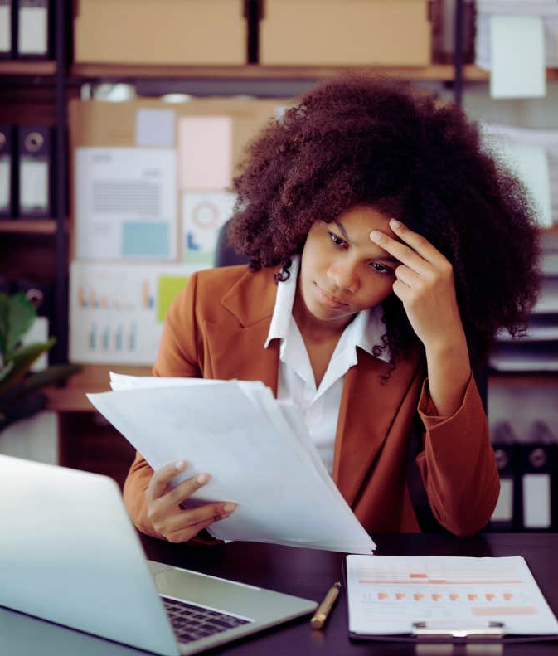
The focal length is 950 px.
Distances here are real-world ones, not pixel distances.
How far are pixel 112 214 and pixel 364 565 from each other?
6.04 feet

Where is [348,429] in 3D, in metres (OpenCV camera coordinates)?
(0.10, 0.14, 1.30)

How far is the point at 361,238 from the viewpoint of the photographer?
1.23m

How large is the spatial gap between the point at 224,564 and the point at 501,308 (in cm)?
59

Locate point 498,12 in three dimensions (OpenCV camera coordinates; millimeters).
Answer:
(582, -834, 2525)

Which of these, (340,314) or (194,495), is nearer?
(194,495)

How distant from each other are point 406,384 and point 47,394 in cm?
142

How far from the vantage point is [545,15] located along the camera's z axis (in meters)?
2.52

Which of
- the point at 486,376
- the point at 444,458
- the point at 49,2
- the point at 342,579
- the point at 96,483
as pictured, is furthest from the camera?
the point at 49,2

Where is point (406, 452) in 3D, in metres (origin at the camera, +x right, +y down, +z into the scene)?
(0.18, 0.17, 1.33)

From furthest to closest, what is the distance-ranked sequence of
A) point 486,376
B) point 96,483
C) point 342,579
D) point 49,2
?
point 49,2
point 486,376
point 342,579
point 96,483

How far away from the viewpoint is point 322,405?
4.51 feet

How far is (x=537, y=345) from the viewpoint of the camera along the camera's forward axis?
2594 millimetres

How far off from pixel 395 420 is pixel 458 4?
1.60 m

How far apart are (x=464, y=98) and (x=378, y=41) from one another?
41cm

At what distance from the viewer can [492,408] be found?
285cm

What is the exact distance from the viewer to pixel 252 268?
144 centimetres

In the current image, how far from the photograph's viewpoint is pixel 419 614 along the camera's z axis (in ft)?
2.77

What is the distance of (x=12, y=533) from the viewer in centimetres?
80

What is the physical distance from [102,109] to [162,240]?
1.30 ft

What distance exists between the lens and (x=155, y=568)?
0.97 meters

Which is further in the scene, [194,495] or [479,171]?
[479,171]
